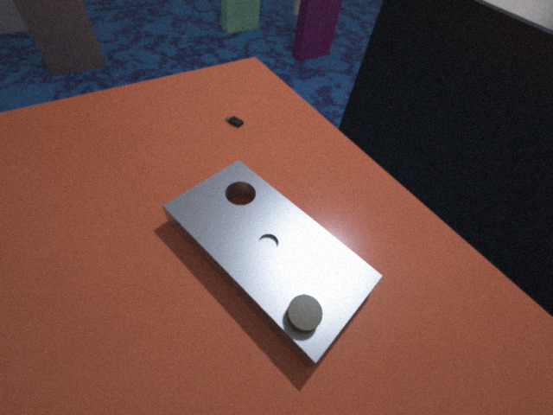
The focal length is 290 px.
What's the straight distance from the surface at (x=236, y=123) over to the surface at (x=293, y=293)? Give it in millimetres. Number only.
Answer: 242
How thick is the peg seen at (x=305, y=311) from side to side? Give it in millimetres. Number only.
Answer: 26
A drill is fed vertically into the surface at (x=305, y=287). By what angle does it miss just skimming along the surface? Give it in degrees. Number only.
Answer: 90
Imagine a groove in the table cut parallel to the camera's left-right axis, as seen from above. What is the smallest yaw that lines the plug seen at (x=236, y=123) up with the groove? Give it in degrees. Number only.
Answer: 33
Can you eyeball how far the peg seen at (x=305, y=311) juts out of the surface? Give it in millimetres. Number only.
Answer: 9
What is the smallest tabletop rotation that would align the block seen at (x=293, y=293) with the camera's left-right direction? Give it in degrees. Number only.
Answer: 43
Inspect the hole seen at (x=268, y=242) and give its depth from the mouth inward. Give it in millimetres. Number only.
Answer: 4
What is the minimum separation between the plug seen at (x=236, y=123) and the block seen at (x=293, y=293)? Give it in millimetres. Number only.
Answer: 85
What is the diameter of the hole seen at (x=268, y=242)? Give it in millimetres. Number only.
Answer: 18
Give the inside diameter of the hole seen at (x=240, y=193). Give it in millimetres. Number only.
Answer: 30
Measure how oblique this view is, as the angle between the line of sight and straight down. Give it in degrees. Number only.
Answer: 37
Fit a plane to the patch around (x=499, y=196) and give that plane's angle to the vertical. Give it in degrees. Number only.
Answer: 0
